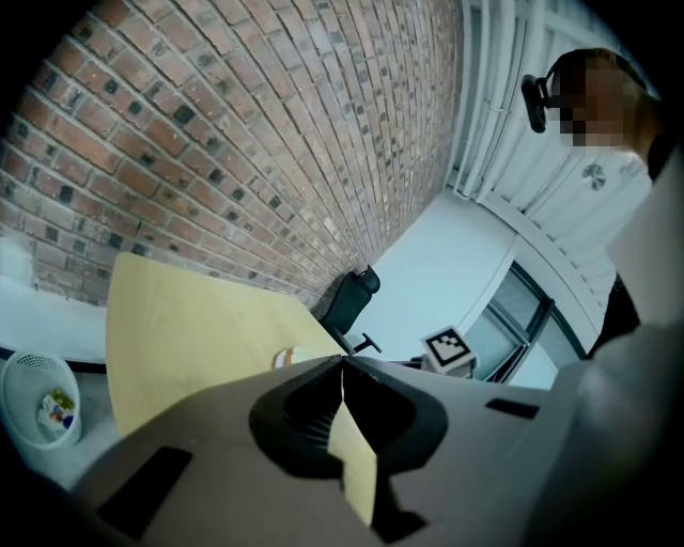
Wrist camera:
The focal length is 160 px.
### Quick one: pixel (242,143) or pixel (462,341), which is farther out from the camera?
pixel (242,143)

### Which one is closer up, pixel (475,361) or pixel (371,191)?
pixel (475,361)

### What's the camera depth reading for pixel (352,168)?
65 cm

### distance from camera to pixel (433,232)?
165 cm

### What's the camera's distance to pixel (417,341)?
143 cm

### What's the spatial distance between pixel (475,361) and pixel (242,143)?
68 cm

